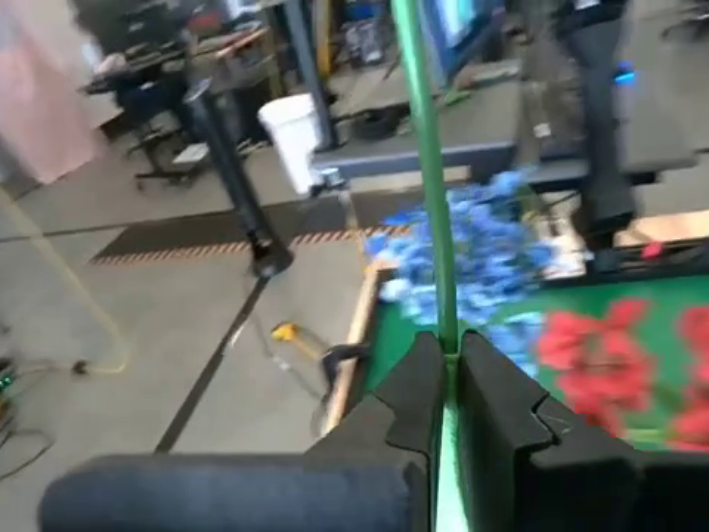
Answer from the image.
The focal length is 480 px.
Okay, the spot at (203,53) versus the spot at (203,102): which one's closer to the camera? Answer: The spot at (203,102)
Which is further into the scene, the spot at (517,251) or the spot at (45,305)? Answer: The spot at (45,305)
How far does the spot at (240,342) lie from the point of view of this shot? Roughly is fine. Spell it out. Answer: Two hundred twenty-six centimetres
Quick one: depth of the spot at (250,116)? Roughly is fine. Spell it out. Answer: Four hundred twenty-three centimetres
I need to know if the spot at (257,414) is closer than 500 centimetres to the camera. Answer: Yes
